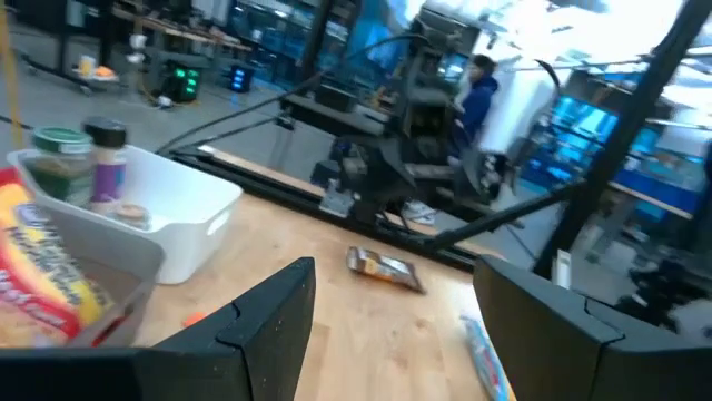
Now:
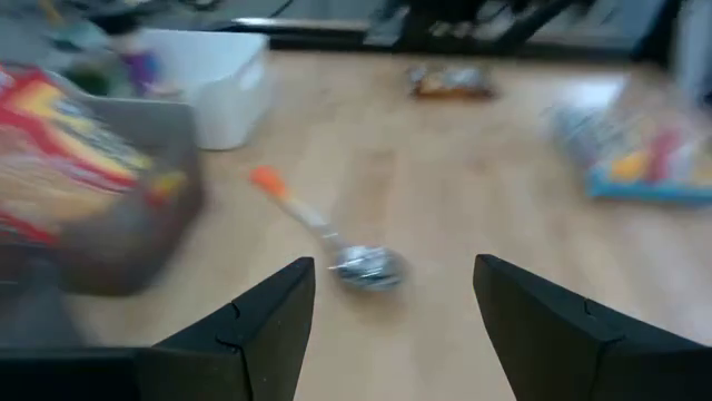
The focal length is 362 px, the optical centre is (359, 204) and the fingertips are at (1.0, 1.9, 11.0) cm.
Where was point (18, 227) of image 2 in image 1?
out of view
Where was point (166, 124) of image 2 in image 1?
[127, 255]
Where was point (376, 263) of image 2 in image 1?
out of view
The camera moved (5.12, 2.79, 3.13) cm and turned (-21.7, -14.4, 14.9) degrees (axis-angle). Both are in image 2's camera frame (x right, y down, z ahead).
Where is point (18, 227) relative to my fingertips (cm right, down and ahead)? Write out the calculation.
Same point in image 1: out of view, so can't triangulate
Depth ~ 22.6 cm
Right of the camera ~ -21.6 cm
Down from the camera ~ 1.5 cm
From the fingertips = (right, down, depth) - fingertips = (-21.6, 1.5, 22.6) - (1.0, 1.9, 11.0) = (-22.6, -0.4, 11.6) cm
Between the fingers? no
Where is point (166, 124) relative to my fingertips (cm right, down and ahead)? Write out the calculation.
Same point in image 1: (127, 255)
Lens distortion: small
Corrected for the turn = (127, 255) rotated by (21.7, 14.4, -14.9) degrees = (242, 160)
Shift in x = 242 - 166 = 76 px
Pixels from centre = 242 - 359 = -117 px
Depth = (focal length * move right - pixels from centre * move ahead) / shift = (362 * 5.12 - (-117) * 3.13) / 76 = (1853.44 - (-366.21)) / 76 = 2219.65 / 76 = 29.2 cm
Right of the camera = (x - centre x) * depth / focal length = (166 - 359) * 29.2 / 362 = -15.6 cm
Down from the camera = (y - centre y) * depth / focal length = (124 - 204) * 29.2 / 362 = -6.5 cm
From the fingertips = (right, down, depth) - fingertips = (-15.6, -6.5, 29.2) - (1.0, 1.9, 11.0) = (-16.6, -8.4, 18.2) cm
Between the fingers? no
